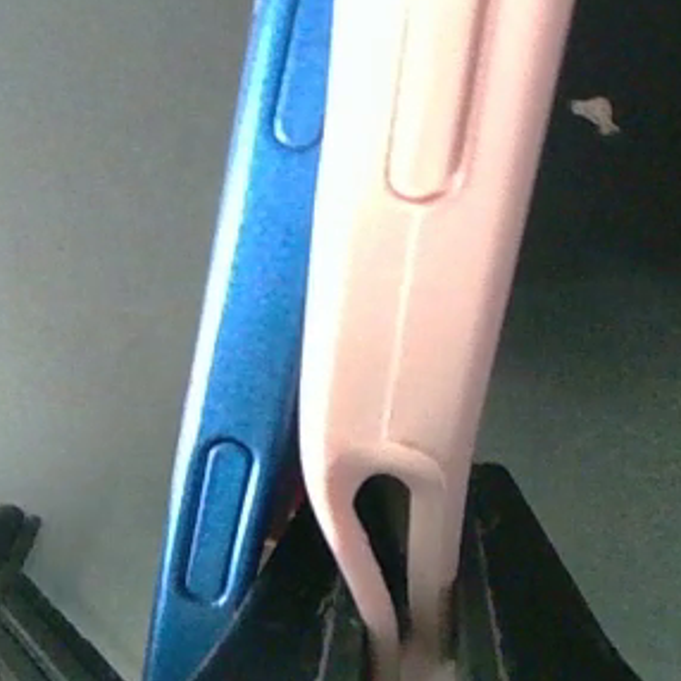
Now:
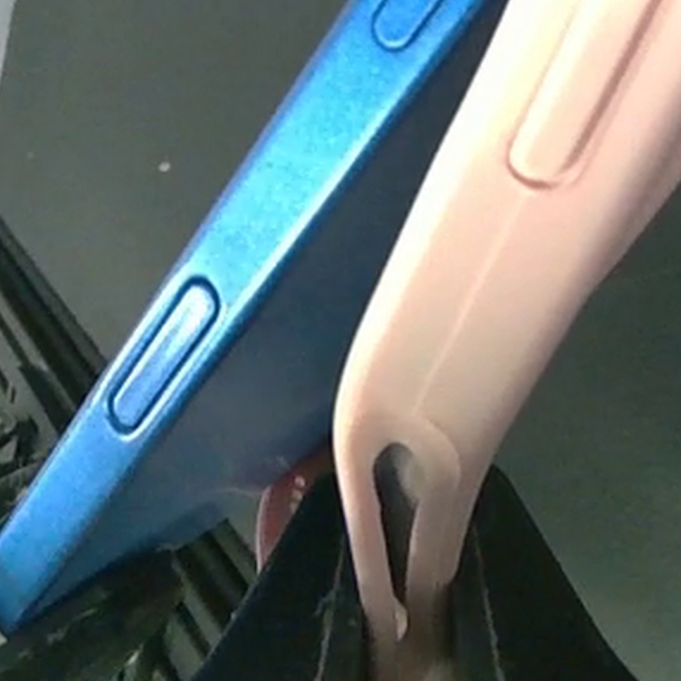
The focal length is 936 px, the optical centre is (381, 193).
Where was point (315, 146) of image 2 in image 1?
moved
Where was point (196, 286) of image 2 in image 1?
moved
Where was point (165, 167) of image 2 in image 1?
out of view
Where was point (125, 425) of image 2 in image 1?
on the gripper
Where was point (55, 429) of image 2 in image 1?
out of view
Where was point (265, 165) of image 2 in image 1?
moved
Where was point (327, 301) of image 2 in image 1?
moved
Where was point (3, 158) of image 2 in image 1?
out of view
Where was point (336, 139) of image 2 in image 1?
moved
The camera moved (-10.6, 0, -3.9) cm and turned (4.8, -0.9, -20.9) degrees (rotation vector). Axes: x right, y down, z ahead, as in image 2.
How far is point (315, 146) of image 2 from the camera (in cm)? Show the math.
In image 1: it moved, so can't triangulate
Estimated depth ≈ 6.2 cm
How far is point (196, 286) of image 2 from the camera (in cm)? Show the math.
In image 1: it moved, so can't triangulate
Estimated depth ≈ 7.1 cm
